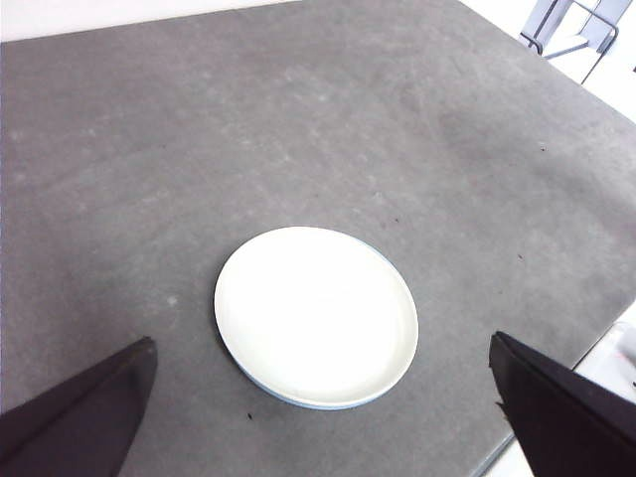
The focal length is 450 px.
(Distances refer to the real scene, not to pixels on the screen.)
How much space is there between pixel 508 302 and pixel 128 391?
50.5cm

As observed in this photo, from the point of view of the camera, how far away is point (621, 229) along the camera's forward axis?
0.668m

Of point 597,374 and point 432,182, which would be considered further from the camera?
point 432,182

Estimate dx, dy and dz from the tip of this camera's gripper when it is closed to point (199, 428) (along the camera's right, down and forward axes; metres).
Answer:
(-0.107, 0.130, 0.258)

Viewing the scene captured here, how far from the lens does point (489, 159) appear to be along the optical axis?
0.706 meters

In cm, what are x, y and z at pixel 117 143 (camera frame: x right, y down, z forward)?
(-25.8, -11.9, 56.3)

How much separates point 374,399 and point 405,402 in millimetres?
37

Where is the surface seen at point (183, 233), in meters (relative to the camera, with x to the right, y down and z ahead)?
(-0.158, -0.007, 0.501)

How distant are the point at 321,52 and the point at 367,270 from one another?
0.471 m

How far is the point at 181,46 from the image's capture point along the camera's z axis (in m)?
0.722

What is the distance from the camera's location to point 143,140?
575mm

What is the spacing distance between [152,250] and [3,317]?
141mm

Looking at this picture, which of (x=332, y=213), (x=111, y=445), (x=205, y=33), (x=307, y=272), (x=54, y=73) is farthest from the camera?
(x=205, y=33)

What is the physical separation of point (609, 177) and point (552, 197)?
0.150m

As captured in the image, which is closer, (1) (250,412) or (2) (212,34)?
(1) (250,412)

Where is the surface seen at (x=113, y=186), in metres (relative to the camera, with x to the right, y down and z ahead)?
(-0.243, -0.061, 0.520)

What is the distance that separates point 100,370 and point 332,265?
1.330 ft

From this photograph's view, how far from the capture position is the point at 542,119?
813mm

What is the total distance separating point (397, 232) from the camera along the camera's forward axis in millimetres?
568

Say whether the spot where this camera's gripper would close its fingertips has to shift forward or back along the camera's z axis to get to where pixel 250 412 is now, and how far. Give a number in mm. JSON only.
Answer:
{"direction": "forward", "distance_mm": 276}

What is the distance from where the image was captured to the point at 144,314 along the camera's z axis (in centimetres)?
43.3

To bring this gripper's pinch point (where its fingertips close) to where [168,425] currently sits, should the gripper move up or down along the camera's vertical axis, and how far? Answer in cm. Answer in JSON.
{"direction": "down", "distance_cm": 12.6}

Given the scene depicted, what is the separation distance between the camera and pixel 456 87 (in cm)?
82.0

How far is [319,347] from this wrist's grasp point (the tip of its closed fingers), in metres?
0.331

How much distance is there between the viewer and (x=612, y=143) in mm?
816

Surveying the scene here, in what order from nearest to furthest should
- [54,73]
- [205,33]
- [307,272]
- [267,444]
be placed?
[267,444] → [307,272] → [54,73] → [205,33]

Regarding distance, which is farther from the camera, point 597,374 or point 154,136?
point 154,136
